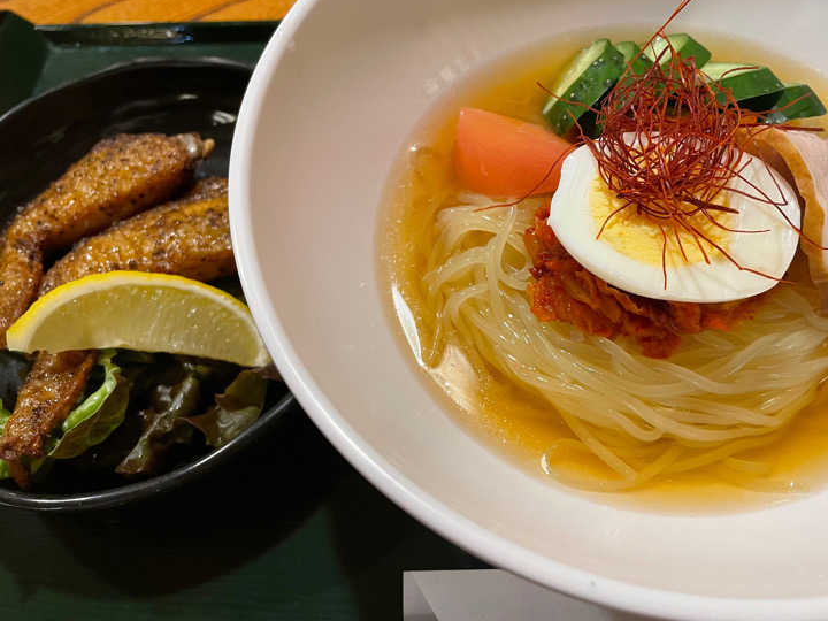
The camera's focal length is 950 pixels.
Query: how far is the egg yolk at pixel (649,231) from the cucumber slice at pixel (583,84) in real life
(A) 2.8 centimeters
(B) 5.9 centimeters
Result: (B) 5.9 centimeters
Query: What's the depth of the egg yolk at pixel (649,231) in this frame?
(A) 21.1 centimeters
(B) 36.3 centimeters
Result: (A) 21.1 centimeters
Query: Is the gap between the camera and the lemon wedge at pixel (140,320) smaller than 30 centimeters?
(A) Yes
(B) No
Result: (A) Yes
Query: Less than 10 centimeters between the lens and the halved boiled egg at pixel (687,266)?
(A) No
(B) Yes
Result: (A) No
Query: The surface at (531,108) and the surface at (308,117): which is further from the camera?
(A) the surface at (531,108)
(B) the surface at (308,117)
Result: (A) the surface at (531,108)
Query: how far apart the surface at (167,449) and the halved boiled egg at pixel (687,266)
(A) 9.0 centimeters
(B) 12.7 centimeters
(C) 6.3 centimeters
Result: (B) 12.7 centimeters
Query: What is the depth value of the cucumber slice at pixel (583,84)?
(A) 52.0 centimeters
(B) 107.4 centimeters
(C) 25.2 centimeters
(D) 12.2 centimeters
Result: (C) 25.2 centimeters
